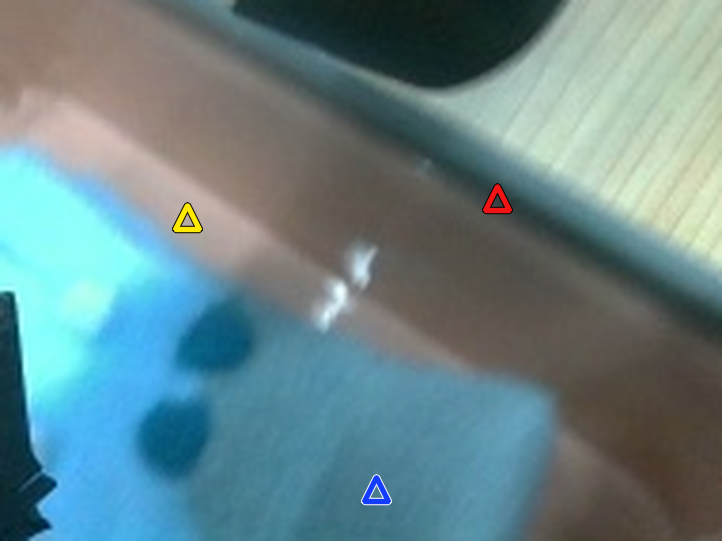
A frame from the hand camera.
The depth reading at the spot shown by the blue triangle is 131 millimetres.
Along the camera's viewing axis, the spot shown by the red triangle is 133 millimetres out.
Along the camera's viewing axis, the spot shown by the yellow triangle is 233 millimetres out.
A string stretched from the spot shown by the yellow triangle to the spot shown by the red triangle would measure 122 millimetres.
